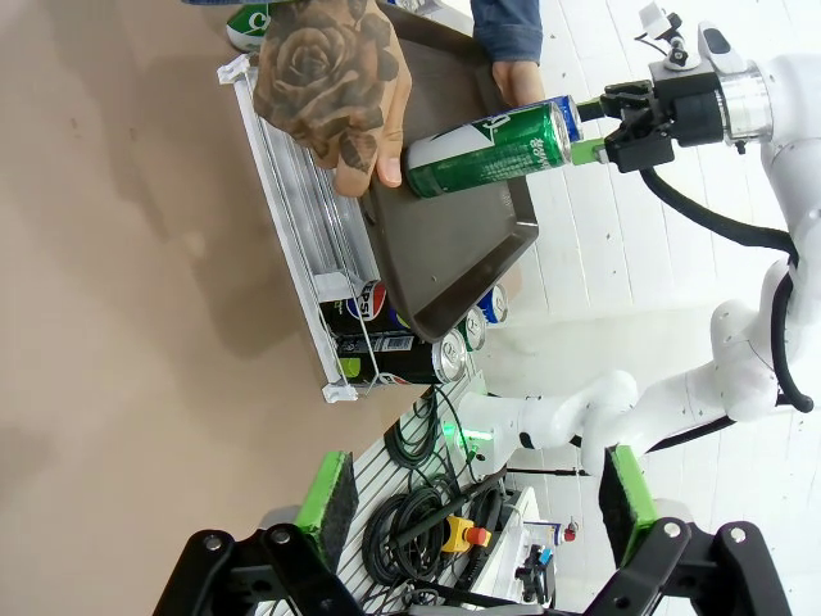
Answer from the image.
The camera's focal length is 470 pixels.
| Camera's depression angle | 34 degrees |
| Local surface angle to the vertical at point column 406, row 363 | 1 degree |
